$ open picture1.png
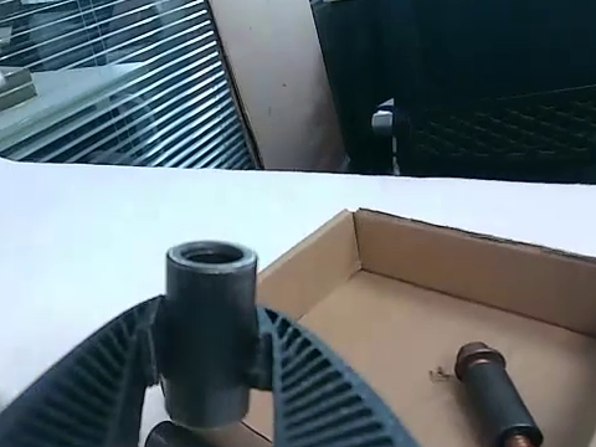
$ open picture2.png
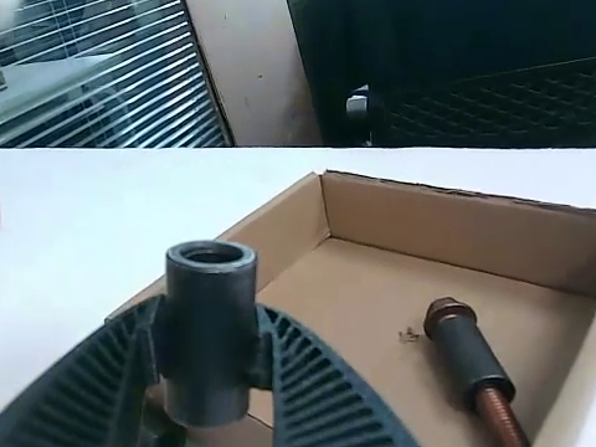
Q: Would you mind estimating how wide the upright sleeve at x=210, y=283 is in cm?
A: 2.1cm
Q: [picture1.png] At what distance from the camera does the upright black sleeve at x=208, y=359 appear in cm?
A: 11.2cm
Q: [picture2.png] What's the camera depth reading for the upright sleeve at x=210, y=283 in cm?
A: 10.8cm
